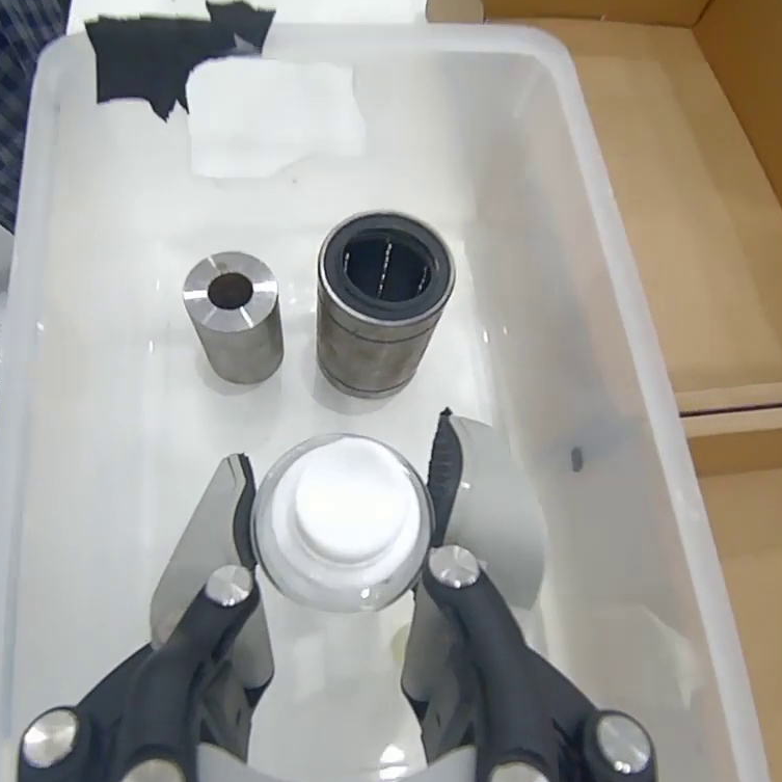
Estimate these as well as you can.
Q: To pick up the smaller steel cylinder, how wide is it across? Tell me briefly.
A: Just about 0.036 metres.
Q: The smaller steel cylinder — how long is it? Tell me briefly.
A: close to 0.059 metres
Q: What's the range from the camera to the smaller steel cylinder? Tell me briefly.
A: Depth: 0.197 metres.
